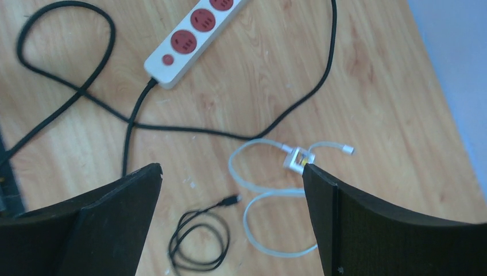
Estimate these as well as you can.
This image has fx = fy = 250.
The white power strip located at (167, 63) would vanish from the frame earliest under a pan in which direction, right or left?
=> right
Were the free red socket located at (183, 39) dragged directly away from the gripper, would it drift left or right in this view?
=> left
If I flick the white power strip sideways toward whichever left-or-right border of the image is closest, does it go right or left?
=> left
